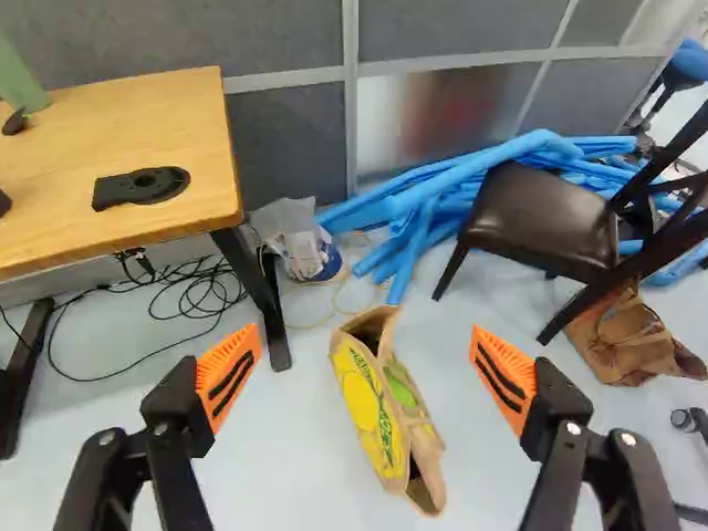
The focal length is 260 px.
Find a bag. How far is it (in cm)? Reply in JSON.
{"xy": [387, 409], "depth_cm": 64.7}
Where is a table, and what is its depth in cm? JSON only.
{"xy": [123, 165], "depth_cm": 42.9}
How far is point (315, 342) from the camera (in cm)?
100.3
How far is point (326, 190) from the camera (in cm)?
118.0
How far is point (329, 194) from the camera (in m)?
1.20
